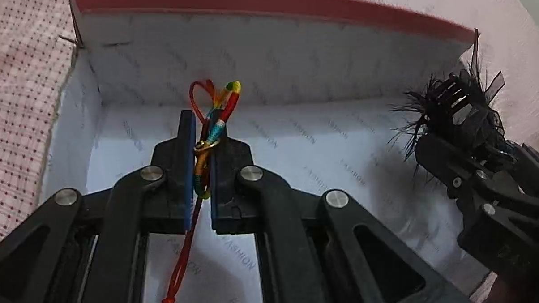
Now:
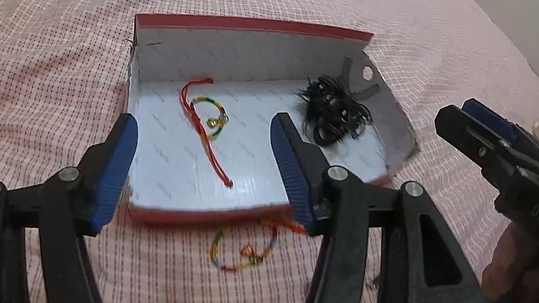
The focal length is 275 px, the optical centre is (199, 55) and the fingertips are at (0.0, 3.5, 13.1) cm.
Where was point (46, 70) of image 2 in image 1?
out of view
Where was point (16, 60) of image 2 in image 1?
out of view
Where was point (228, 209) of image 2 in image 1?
out of view
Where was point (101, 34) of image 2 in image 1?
[55, 22]
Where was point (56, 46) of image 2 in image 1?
out of view
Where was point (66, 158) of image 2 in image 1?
out of view
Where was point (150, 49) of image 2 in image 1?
[113, 53]
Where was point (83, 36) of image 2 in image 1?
[29, 26]
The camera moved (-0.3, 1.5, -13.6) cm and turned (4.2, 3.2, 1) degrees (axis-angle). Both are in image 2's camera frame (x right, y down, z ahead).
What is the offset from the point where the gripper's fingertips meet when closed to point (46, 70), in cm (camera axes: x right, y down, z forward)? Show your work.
Same point in image 1: out of view, so can't triangulate
Estimated depth ≈ 26.4 cm
Right of the camera ≈ -16.6 cm
Down from the camera ≈ 1.6 cm
From the fingertips = (right, down, depth) − fingertips = (-16.6, 1.6, 26.4) − (0.0, 3.5, 13.1) = (-16.6, -1.9, 13.3) cm
Would closing now pinch that exact spot? no
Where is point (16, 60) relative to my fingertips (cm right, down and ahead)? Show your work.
Same point in image 1: out of view, so can't triangulate
Estimated depth ≈ 25.2 cm
Right of the camera ≈ -20.1 cm
Down from the camera ≈ 0.5 cm
From the fingertips = (right, down, depth) − fingertips = (-20.1, 0.5, 25.2) − (0.0, 3.5, 13.1) = (-20.1, -3.0, 12.1) cm
Would closing now pinch that exact spot? no
